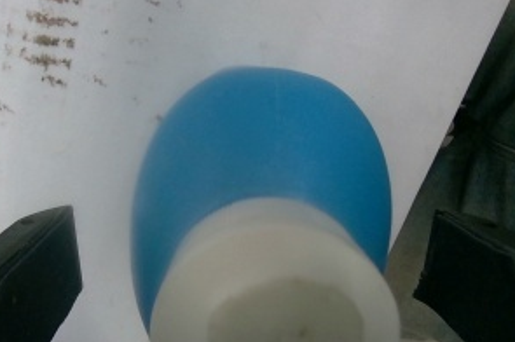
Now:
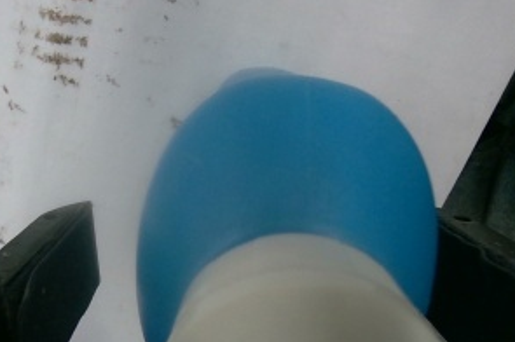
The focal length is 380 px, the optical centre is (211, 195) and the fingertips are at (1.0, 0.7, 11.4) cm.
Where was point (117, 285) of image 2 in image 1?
[106, 280]
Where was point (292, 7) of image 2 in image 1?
[270, 9]
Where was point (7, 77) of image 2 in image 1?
out of view
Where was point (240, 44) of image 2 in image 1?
[221, 44]
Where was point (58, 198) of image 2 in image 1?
[47, 196]
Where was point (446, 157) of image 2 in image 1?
[418, 149]
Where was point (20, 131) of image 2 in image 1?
[8, 131]
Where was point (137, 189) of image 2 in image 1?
[124, 185]
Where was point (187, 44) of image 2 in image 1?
[171, 45]
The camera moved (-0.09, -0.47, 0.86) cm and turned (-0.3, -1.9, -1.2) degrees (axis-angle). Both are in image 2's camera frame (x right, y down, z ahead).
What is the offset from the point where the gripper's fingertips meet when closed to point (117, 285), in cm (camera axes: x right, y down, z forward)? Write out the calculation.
In image 1: (106, 280)
Lens distortion: small
Corrected for the turn = (106, 280) rotated by (0.3, 1.9, 1.2) degrees = (118, 275)
Parallax in y = 275 − 285 = -10 px
Pixels from centre = 275 − 195 = 80 px
Depth = (focal length × move down − pixels from centre × move ahead) / parallax = (380 × (-0.47) − 80 × 0.86) / (-10) = (-178.6 − 68.8) / (-10) = -247.4 / (-10) = 24.7 cm
Right of the camera = (x − centre x) × depth / focal length = (117 − 211) × 24.7 / 380 = -6.1 cm
Down from the camera = (y − centre y) × depth / focal length = (285 − 195) × 24.7 / 380 = 5.8 cm
From the fingertips = (right, down, depth) − fingertips = (-6.1, 5.8, 24.7) − (1.0, 0.7, 11.4) = (-7.1, 5.1, 13.3) cm
Between the fingers? no
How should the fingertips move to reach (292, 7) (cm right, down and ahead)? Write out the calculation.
In image 1: (270, 9)
Lens distortion: small
Corrected for the turn = (270, 9) rotated by (0.3, 1.9, 1.2) degrees = (287, 7)
Parallax in x = 287 − 292 = -5 px, too small to triangulate
Estimated depth ≈ 19.6 cm
Right of the camera = (x − centre x) × depth / focal length = (292 − 211) × 19.6 / 380 = 4.2 cm
Down from the camera = (y − centre y) × depth / focal length = (7 − 195) × 19.6 / 380 = -9.7 cm
From the fingertips = (right, down, depth) − fingertips = (4.2, -9.7, 19.6) − (1.0, 0.7, 11.4) = (3.2, -10.4, 8.2) cm
Between the fingers? no
